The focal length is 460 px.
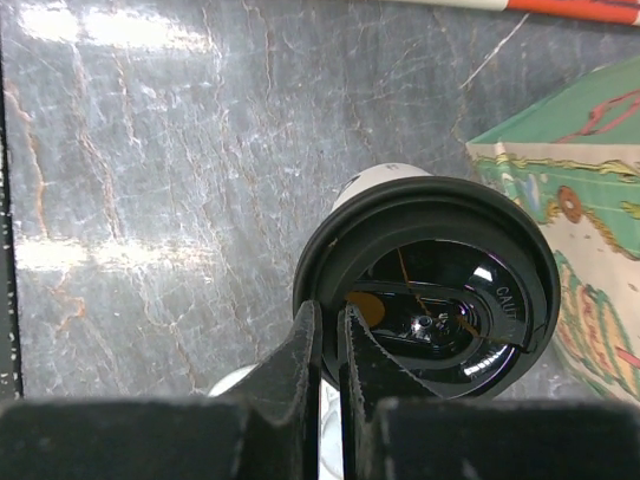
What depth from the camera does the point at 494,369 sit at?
0.153 metres

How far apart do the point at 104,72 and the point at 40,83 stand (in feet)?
0.127

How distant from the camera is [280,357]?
100 millimetres

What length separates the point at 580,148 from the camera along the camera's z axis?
7.57 inches

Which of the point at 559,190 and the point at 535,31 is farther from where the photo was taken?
the point at 535,31

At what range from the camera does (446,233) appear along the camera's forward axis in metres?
0.136

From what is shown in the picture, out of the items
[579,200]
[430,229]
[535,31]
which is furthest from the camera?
[535,31]

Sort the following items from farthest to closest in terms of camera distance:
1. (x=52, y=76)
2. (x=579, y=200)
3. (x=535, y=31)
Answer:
(x=535, y=31)
(x=52, y=76)
(x=579, y=200)

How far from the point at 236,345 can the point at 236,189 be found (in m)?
0.112

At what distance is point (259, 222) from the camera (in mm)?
320

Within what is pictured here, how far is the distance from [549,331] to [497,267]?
3.2cm

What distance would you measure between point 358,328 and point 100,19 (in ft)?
0.892

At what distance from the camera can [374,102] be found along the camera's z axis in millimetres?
312

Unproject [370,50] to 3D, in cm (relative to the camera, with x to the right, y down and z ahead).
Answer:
(3.3, -12.5, 30.6)

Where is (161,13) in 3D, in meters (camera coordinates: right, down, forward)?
(-0.098, -0.140, 0.290)

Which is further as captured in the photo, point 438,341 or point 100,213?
point 100,213

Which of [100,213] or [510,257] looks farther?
[100,213]

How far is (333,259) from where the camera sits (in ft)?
0.474

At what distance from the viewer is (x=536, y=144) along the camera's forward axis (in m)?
0.229

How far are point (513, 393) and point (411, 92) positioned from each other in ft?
0.814

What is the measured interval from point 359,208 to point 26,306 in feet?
0.906

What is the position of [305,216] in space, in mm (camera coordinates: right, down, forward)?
(-10, -16, 322)

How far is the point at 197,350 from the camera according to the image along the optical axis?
0.332 metres
